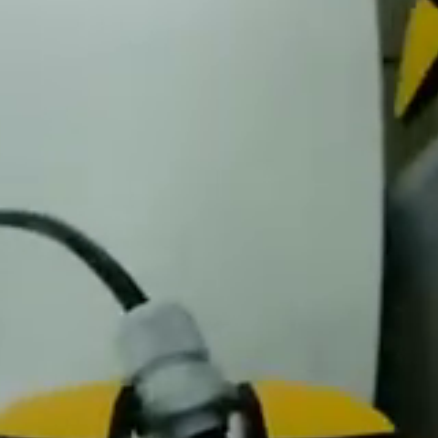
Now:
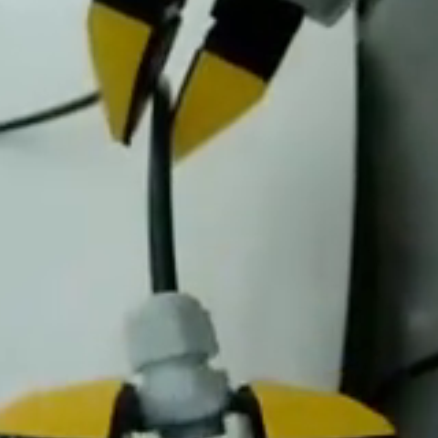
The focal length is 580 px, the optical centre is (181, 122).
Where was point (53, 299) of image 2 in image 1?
out of view
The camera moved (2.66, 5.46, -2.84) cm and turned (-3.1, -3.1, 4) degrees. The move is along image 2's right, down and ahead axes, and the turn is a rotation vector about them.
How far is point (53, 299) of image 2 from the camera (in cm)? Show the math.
Same point in image 1: out of view, so can't triangulate
Estimated depth ≈ 24.9 cm
